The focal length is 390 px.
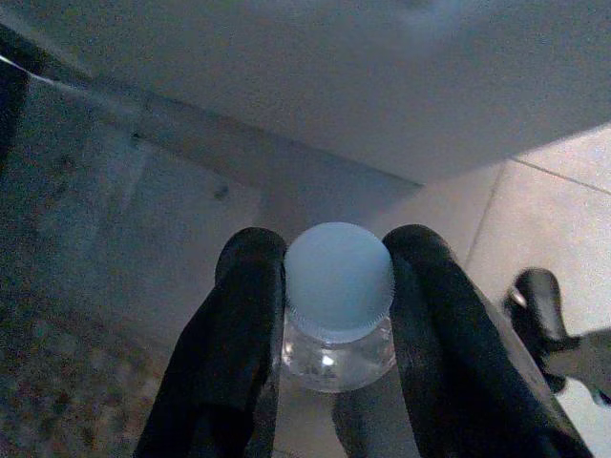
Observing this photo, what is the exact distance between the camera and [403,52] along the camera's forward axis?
8.80 inches

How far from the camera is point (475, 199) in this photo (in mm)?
619

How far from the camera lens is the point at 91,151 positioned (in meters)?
0.64

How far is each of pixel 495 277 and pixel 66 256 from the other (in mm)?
704

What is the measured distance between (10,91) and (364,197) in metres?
0.59

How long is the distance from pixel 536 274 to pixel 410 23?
0.54 m

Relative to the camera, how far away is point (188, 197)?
636 millimetres

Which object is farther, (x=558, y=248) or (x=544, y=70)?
(x=558, y=248)

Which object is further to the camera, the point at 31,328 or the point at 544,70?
the point at 31,328

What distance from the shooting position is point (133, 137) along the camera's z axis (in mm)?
640

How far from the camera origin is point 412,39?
0.21 m

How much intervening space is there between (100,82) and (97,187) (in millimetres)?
174

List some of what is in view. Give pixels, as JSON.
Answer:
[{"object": "clear bottle", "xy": [340, 347]}]

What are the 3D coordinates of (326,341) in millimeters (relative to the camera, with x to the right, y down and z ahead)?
(4, 28, 97)

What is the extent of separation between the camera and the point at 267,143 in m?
0.63

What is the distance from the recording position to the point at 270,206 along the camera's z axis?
2.068ft

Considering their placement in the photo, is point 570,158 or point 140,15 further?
point 570,158

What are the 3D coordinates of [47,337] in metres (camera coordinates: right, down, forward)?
(-0.436, 0.184, 0.643)
